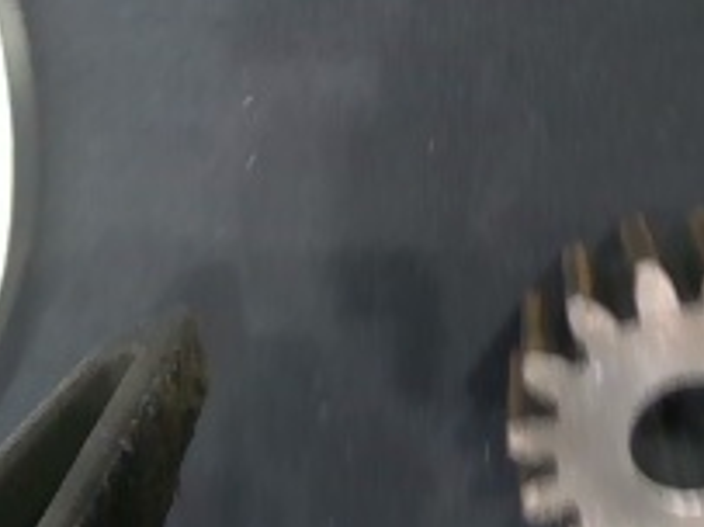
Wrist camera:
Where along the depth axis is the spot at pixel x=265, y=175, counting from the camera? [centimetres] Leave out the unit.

14.6

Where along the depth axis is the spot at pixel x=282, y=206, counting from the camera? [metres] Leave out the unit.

0.147

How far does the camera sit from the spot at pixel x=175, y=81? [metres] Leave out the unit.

0.144

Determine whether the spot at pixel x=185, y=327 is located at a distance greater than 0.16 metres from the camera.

no

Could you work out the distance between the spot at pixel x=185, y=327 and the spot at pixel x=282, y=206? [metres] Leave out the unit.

0.027

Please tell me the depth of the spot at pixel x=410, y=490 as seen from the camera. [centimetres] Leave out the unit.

15.5

